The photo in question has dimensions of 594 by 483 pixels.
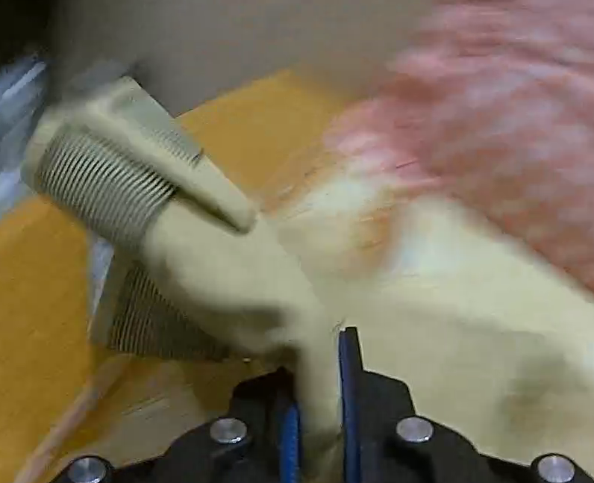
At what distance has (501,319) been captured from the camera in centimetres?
34.5

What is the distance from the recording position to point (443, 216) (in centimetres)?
43.5

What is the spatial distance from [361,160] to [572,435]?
1.047 feet

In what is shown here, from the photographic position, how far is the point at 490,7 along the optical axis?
16.87 inches

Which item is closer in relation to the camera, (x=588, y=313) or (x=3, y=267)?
(x=3, y=267)

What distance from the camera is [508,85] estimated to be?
1.333 feet

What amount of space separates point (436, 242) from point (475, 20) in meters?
0.266

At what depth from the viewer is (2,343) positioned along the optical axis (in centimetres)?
18.8

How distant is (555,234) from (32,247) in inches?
18.45

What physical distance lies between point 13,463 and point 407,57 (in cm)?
51.0

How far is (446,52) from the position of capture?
46.6cm

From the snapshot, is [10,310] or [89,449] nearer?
[89,449]

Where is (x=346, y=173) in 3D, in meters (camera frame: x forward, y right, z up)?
(0.424, 0.046, 0.063)

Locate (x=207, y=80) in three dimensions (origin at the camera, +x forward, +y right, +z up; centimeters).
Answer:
(66.5, -13.9, 24.5)

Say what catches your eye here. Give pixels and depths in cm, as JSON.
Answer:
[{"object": "ribbed waistband", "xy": [116, 189], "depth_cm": 8.0}]

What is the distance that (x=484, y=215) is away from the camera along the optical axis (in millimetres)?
458

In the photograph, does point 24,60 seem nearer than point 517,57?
No

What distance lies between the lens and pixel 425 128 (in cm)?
46.8
